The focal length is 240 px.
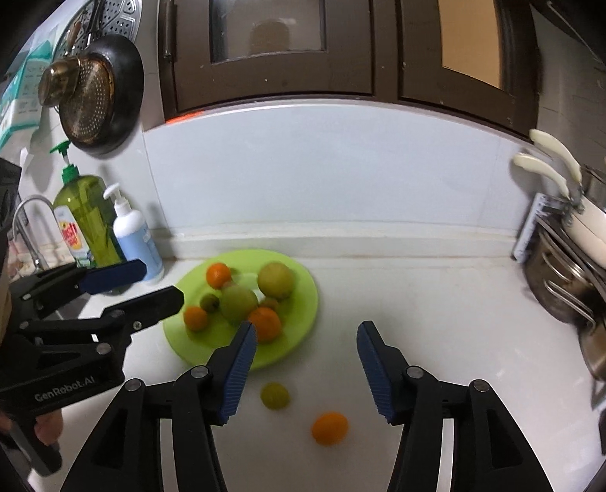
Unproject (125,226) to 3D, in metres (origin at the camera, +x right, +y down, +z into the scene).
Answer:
(-0.273, -0.035, 0.294)

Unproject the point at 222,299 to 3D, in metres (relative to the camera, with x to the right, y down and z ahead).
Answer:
(-0.100, 0.065, 0.278)

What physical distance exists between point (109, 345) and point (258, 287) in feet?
0.908

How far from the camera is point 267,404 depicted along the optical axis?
19.6 centimetres

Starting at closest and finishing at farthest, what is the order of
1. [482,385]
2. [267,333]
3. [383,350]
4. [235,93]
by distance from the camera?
[482,385] < [383,350] < [267,333] < [235,93]

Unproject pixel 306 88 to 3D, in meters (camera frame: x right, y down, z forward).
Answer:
(0.004, -0.253, 0.322)

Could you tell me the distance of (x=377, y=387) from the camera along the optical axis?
0.257 ft

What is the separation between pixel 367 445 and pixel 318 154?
1.183ft

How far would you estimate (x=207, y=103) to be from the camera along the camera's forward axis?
1.092 ft

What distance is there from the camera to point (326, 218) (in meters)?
0.384

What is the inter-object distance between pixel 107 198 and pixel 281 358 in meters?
0.378

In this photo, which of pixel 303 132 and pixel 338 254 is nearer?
pixel 303 132

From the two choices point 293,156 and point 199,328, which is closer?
point 199,328

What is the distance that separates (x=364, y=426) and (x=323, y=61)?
19.10 inches

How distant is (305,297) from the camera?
31.2 cm

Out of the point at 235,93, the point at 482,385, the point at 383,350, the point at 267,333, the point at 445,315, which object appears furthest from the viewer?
the point at 235,93

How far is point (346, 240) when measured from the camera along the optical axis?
388 mm

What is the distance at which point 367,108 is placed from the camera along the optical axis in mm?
278

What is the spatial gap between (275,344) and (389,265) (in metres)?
0.236

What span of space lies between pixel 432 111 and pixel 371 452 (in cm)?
47.6

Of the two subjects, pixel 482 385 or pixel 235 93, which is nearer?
pixel 482 385

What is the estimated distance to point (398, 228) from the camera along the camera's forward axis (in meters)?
0.381

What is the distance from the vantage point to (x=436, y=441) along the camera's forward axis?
40 mm
